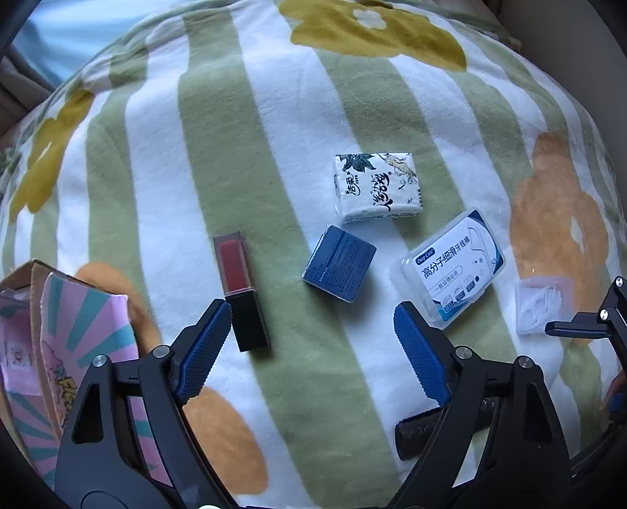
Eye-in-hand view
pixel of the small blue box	339,268
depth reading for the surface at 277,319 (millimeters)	157
